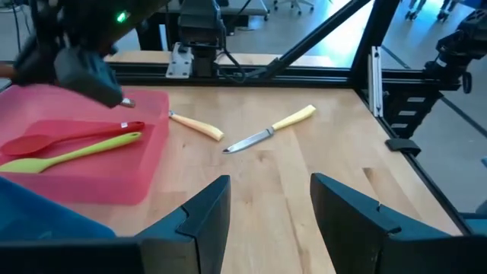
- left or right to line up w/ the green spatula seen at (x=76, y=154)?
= left
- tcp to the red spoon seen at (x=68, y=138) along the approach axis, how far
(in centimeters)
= 27.4
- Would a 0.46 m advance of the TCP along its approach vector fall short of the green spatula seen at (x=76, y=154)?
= No.
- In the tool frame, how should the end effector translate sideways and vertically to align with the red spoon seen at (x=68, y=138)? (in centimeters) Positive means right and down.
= [-29.7, 7.8]
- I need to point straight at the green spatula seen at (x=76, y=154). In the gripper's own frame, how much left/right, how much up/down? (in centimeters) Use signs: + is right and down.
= [-26.8, 9.2]
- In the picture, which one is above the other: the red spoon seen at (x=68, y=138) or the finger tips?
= The red spoon seen at (x=68, y=138).
